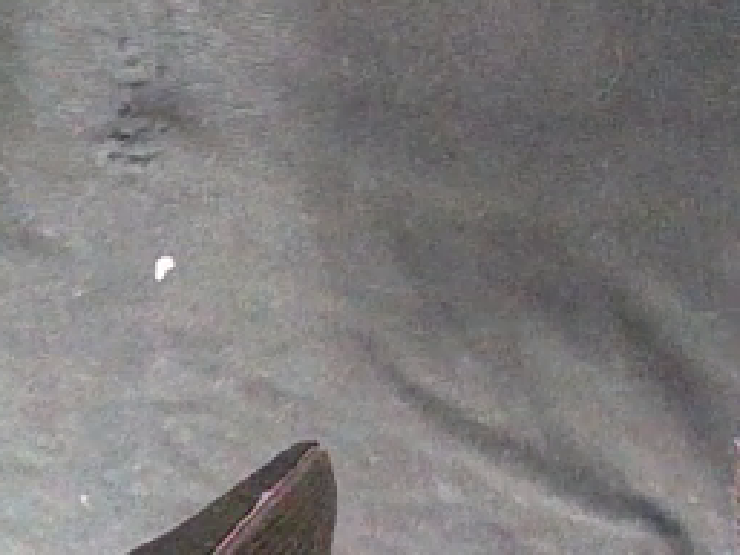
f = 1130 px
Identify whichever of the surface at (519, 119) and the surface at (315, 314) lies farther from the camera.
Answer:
surface at (315, 314)
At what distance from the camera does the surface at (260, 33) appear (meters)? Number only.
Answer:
0.154
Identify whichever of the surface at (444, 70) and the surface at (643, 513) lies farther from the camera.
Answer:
surface at (643, 513)
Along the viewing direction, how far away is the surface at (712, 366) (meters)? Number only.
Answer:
0.154
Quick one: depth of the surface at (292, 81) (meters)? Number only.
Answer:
0.156
